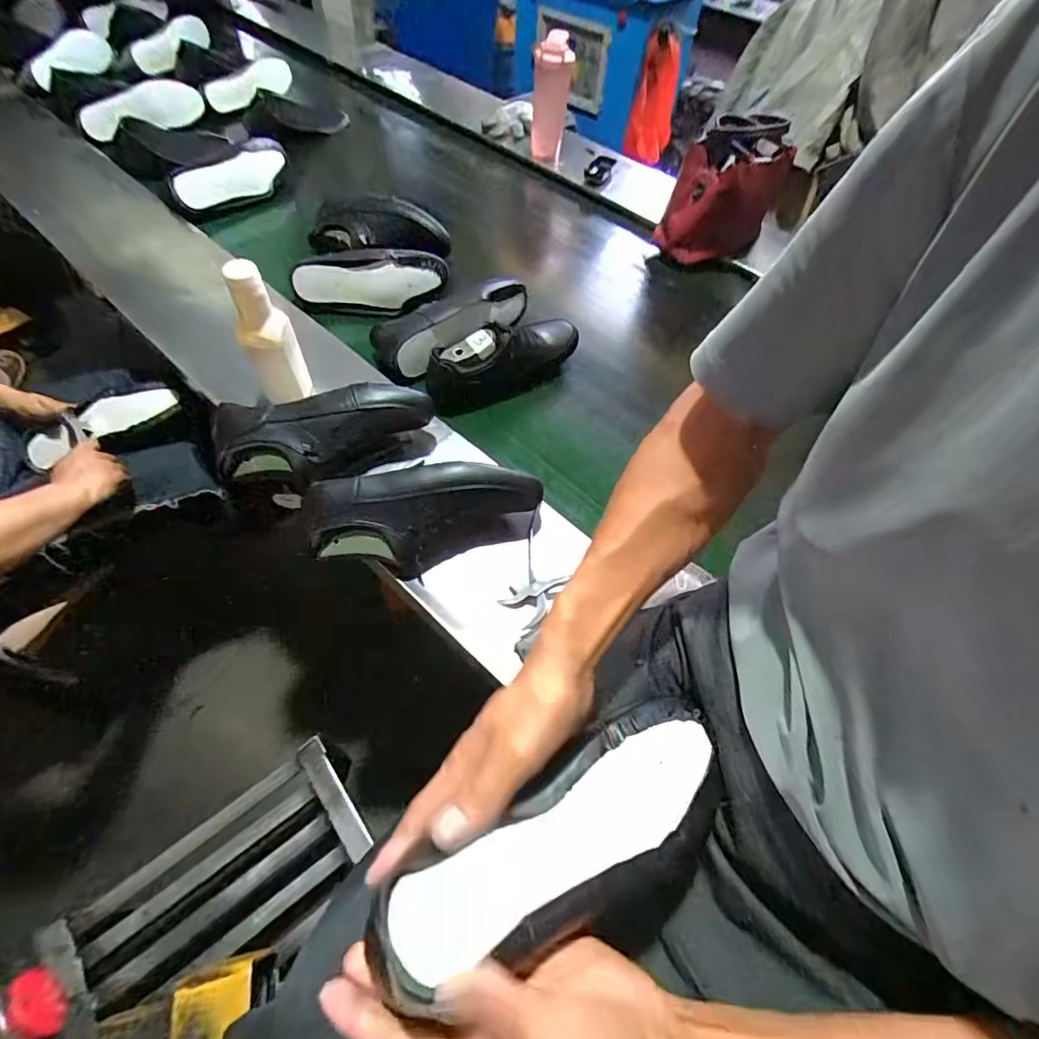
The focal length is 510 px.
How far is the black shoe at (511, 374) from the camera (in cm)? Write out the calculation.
Edges: (427, 393), (577, 330)
Actual size parallel to the image plane: about 26.8 cm
Apparent size = sqrt((577 - 427)^2 + (393 - 330)^2) = 163 px
Depth = focal length * actual size / apparent size = 510 * 26.8 / 163 = 83.9 cm
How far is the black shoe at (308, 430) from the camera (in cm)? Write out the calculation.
Edges: (213, 447), (434, 416)
Actual size parallel to the image plane: about 29.4 cm
Apparent size = sqrt((434 - 213)^2 + (447 - 416)^2) = 223 px
Depth = focal length * actual size / apparent size = 510 * 29.4 / 223 = 67.2 cm
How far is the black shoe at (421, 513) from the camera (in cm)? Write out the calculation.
Edges: (306, 537), (543, 498)
Actual size parallel to the image plane: about 29.4 cm
Apparent size = sqrt((543 - 306)^2 + (537 - 498)^2) = 240 px
Depth = focal length * actual size / apparent size = 510 * 29.4 / 240 = 62.5 cm
